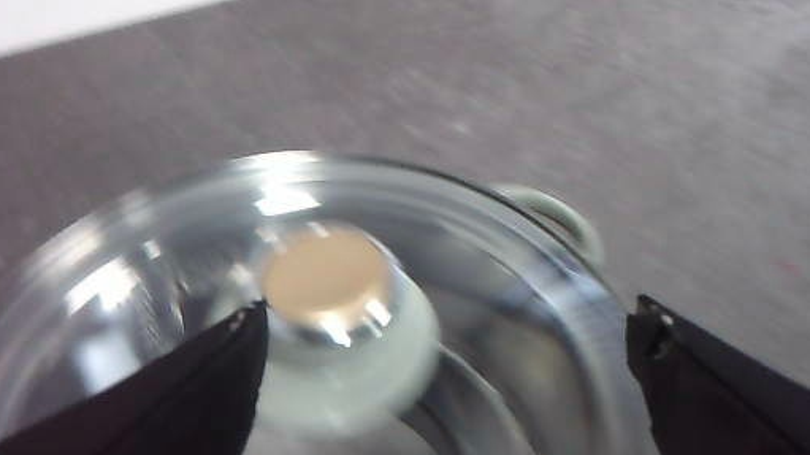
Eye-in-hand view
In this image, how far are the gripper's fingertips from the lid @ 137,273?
Roughly 208 mm
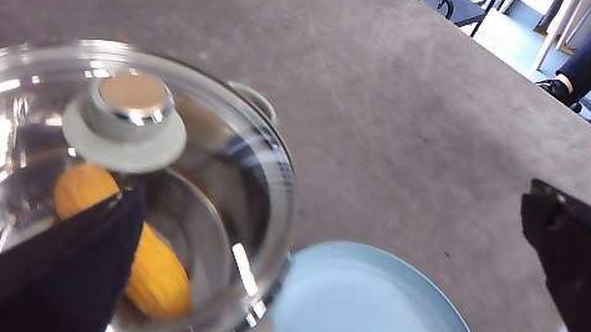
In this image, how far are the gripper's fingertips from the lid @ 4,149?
Roughly 349 mm
